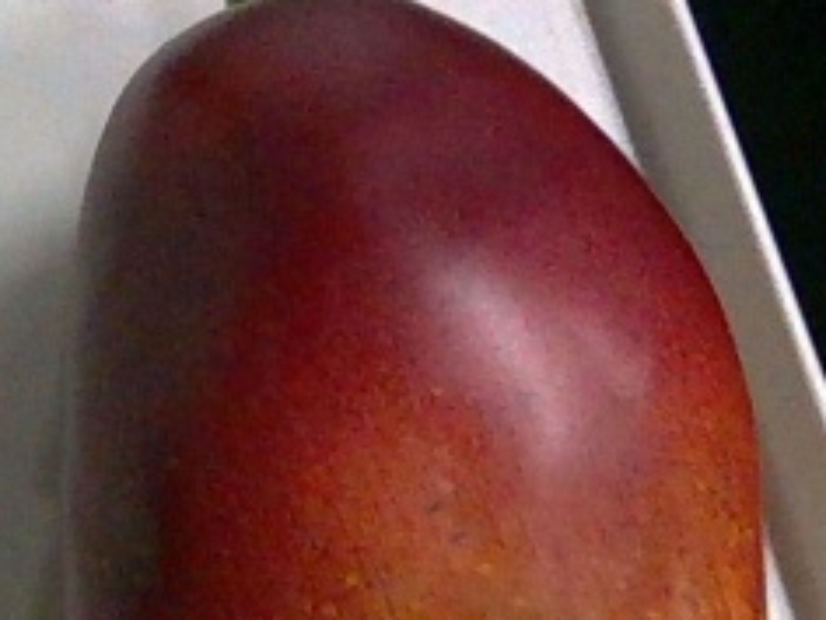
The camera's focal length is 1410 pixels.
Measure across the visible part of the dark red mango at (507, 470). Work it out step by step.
Physical size ≈ 5.6 cm
Edges: (74, 484), (759, 462)
Size in the image = √((759 - 74)² + (484 - 462)²) = 685 px
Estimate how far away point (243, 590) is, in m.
0.099
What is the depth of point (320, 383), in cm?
10.5
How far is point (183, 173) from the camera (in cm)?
11.8
